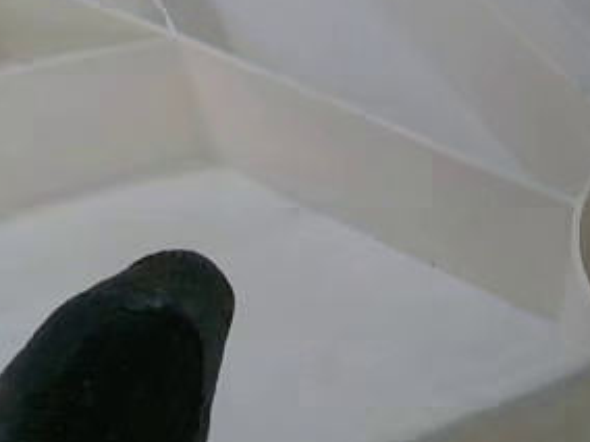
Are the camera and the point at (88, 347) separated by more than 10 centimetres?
No.
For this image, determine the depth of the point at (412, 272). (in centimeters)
17.6 centimetres.
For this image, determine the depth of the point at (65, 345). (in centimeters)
7.8 centimetres.
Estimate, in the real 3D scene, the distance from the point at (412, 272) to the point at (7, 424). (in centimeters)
11.6 centimetres.
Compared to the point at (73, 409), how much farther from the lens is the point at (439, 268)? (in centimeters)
10.5 centimetres.
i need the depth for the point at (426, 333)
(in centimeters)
16.5 centimetres.
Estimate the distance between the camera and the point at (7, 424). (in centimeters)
7.1 centimetres.
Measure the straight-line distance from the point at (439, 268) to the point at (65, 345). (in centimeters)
11.0 centimetres.
